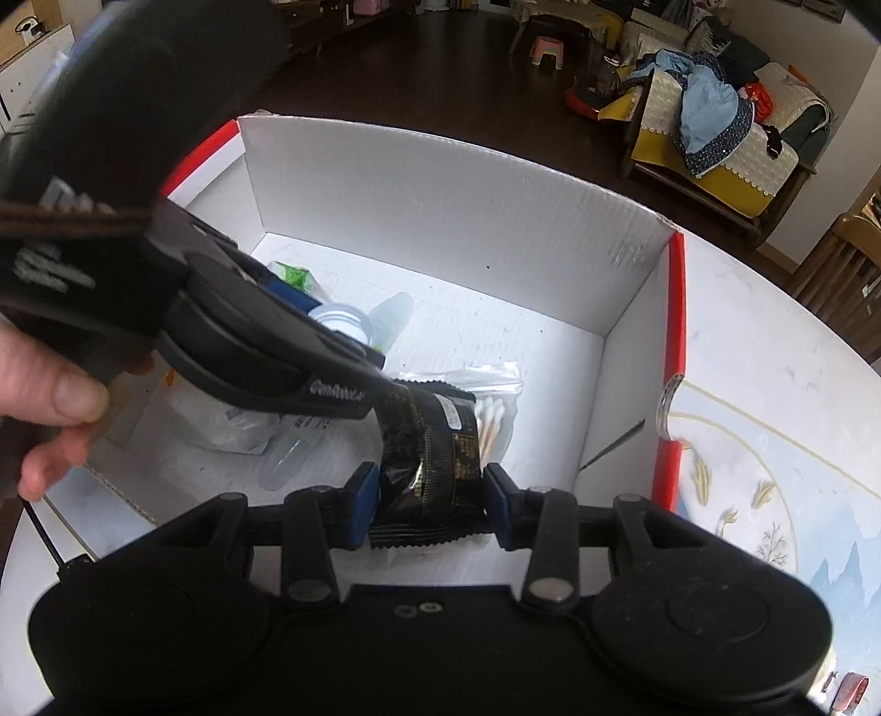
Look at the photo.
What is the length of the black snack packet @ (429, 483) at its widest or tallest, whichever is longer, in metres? roughly 0.060 m
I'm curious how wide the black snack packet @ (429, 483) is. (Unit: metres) roughly 0.034 m
